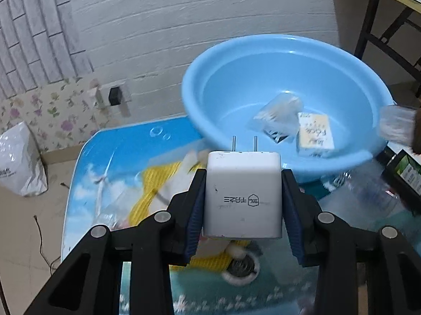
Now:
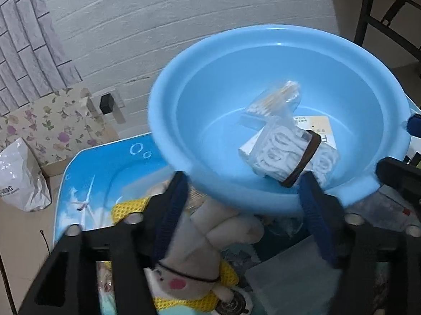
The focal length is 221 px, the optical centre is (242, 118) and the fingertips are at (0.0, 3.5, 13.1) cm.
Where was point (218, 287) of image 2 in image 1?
[232, 247]
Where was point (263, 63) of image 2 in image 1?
[274, 69]
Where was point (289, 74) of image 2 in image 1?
[296, 81]
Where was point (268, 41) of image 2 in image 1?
[280, 49]
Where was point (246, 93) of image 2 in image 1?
[256, 95]
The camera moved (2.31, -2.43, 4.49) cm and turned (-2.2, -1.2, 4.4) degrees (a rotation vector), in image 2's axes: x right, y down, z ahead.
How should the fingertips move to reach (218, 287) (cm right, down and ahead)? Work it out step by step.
Same point in image 1: (232, 247)
Lens distortion: too large to triangulate
Estimated depth ≈ 13.9 cm
Right of the camera ≈ -1.9 cm
Down from the camera ≈ 13.7 cm
Offset = (right, down, depth) - fingertips = (-1.9, 13.7, 13.9) - (0.0, 3.5, 13.1) = (-1.9, 10.2, 0.8) cm
Between the fingers? no
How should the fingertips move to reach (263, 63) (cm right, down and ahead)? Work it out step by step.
Same point in image 1: (274, 69)
Lens distortion: small
With the camera's turn undone = (274, 69) rotated by (2.2, 1.2, -4.4) degrees = (275, 57)
Shift in x = 275 - 263 = 12 px
Pixels from centre = 275 - 242 = 33 px
Depth = (focal length · move right - pixels from centre · move ahead) / shift = (221 · 2.31 - 33 · 4.49) / 12 = (510.51 - 148.17) / 12 = 362.34 / 12 = 30.2 cm
Right of the camera ≈ 2.9 cm
Down from the camera ≈ -7.7 cm
Offset = (right, down, depth) - fingertips = (2.9, -7.7, 30.2) - (0.0, 3.5, 13.1) = (2.9, -11.2, 17.1) cm
Between the fingers? no
